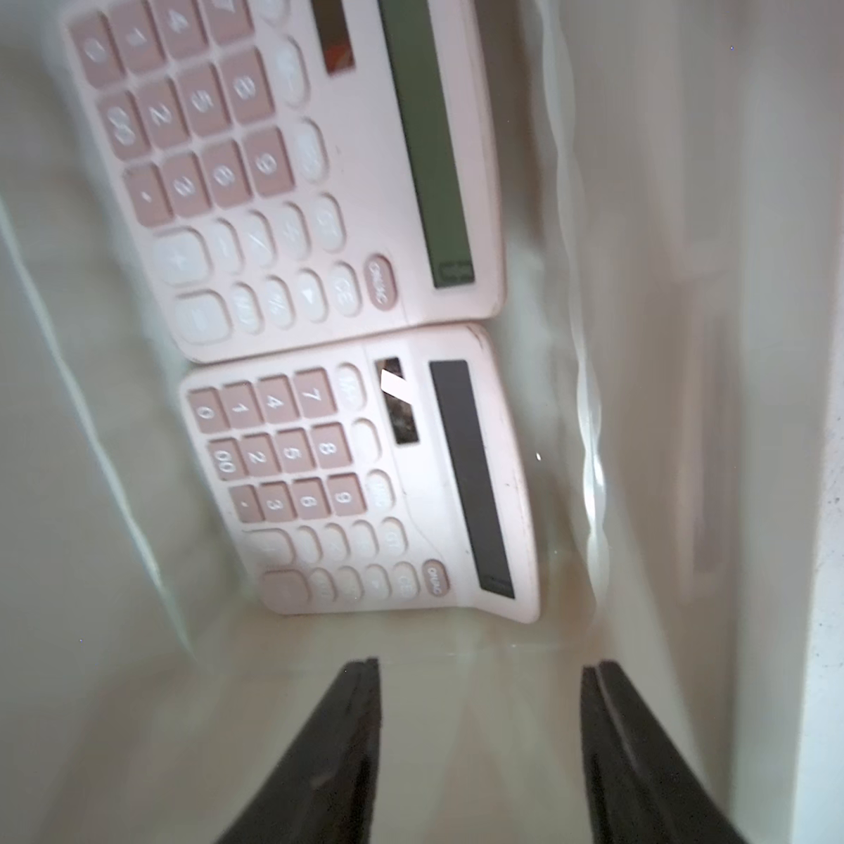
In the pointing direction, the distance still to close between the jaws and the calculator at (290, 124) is 0.125m.
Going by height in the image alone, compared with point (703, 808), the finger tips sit higher.
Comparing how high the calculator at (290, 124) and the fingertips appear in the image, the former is higher.
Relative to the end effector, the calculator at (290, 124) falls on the left.
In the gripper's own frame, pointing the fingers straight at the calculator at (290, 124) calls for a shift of 0.070m to the left and 0.100m up.
